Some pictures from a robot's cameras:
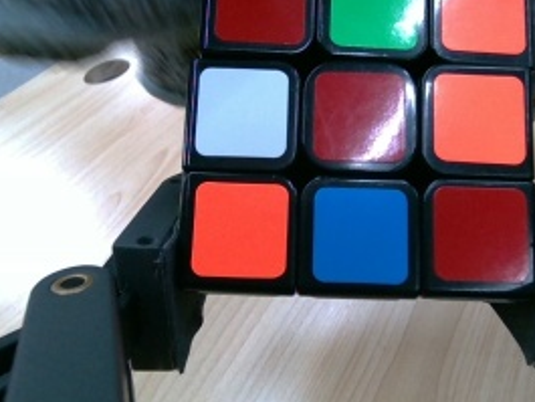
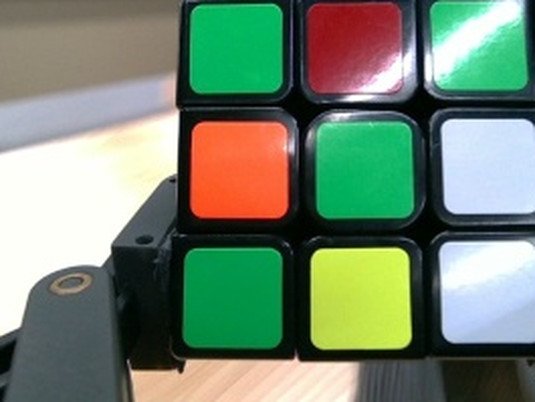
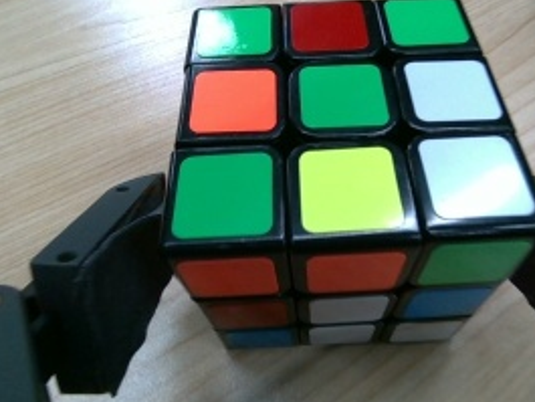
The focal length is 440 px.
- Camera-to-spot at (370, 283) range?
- Approximately 0.065 metres.
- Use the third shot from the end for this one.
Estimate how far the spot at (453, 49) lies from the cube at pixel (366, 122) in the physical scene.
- I'd say 0.021 metres.
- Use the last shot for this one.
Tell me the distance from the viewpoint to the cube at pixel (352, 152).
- It's roughly 0.062 metres from the lens.
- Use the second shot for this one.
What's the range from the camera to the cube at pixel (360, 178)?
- The depth is 0.074 metres.
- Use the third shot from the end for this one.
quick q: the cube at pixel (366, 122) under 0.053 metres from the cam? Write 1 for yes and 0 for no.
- 0
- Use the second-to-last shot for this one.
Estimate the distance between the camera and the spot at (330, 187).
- 0.074 metres, roughly.
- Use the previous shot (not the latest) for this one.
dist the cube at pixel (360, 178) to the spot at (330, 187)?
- Roughly 0.005 metres in a straight line.
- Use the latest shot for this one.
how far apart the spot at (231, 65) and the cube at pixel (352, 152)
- Just about 0.026 metres.
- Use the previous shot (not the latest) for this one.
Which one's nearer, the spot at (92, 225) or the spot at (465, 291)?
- It's the spot at (465, 291).
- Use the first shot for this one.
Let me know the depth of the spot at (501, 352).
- I'd estimate 0.184 metres.
